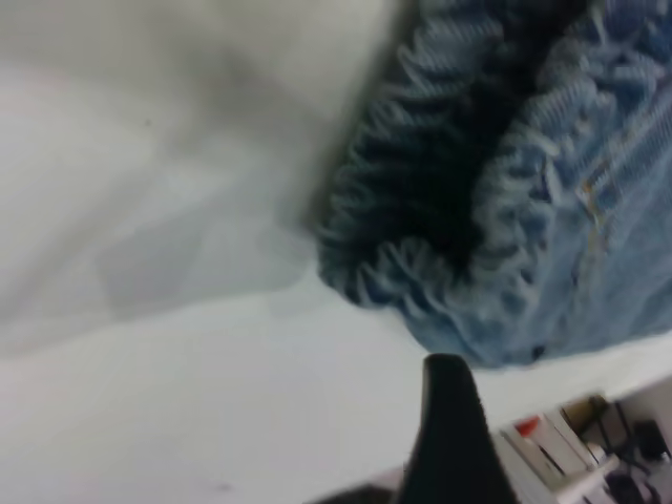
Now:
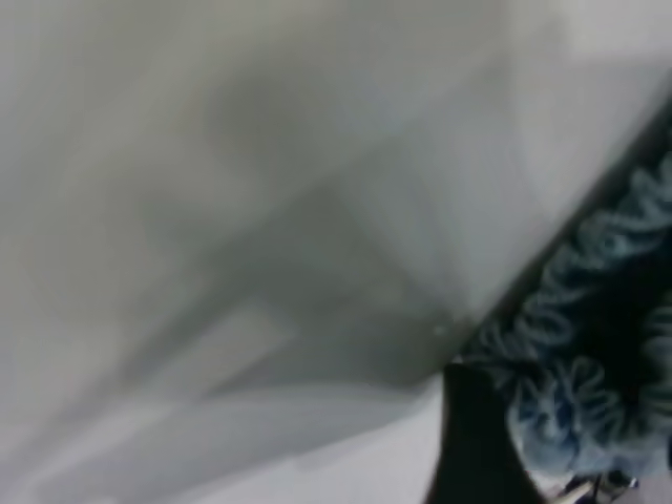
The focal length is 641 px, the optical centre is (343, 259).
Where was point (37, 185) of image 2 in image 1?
out of view
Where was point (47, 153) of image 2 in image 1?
out of view
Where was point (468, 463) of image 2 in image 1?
on the gripper
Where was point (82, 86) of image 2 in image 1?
out of view
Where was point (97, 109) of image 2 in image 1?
out of view
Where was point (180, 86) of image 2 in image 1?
out of view
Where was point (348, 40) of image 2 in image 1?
out of view
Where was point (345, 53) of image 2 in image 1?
out of view
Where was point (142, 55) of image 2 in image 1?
out of view
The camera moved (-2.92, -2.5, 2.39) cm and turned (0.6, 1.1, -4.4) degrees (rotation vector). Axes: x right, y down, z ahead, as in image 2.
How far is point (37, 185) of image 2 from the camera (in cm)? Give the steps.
Match in image 1: out of view, so can't triangulate
Depth by eye ~ 7.5 cm
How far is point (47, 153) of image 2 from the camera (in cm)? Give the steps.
Match in image 1: out of view, so can't triangulate
Depth by eye ~ 7.3 cm
